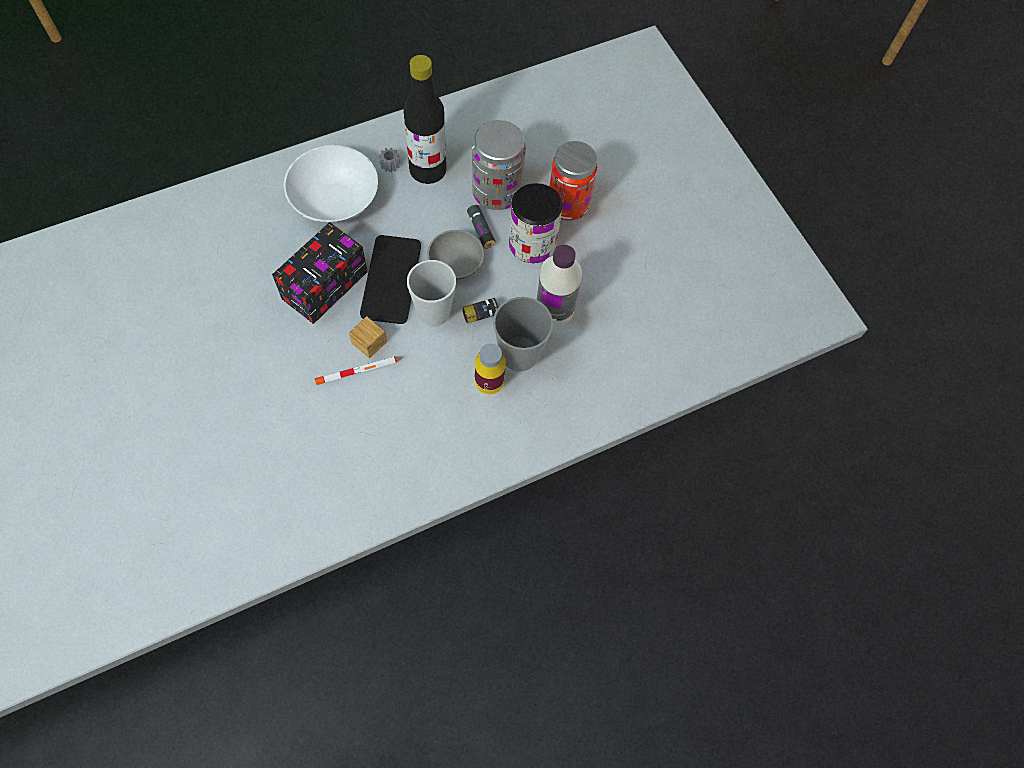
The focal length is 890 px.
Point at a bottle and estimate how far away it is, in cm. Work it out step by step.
Location: (560, 284)
Endpoints: (539, 281), (578, 289)
Span in pixels = √((578 - 539)² + (289 - 281)²) = 40 px
Physical span ≈ 5.6 cm
Distance = focal length × physical span / span in pixels = 890 × 5.6 / 40 = 124.6 cm
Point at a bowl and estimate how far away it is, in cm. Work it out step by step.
Location: (457, 252)
Endpoints: (436, 237), (479, 267)
Span in pixels = √((479 - 436)² + (267 - 237)²) = 52 px
Physical span ≈ 8.0 cm
Distance = focal length × physical span / span in pixels = 890 × 8.0 / 52 = 136.9 cm
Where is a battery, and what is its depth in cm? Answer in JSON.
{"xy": [481, 226], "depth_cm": 137.0}
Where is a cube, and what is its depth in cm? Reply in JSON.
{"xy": [368, 337], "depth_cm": 126.6}
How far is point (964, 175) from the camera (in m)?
2.404
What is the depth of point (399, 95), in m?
2.435
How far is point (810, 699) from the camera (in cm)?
183.1
